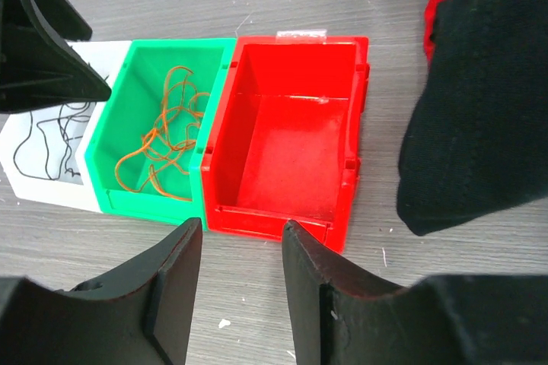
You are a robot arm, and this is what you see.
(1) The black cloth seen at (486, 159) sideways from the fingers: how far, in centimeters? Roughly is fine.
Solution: right by 7 centimetres
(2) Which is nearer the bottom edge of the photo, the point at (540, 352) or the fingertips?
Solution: the point at (540, 352)
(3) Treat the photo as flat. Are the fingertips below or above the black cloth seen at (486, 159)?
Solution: below
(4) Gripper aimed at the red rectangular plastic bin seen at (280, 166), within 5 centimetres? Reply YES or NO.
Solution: NO
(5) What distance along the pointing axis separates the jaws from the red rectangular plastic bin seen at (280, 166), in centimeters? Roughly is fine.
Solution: 15 centimetres
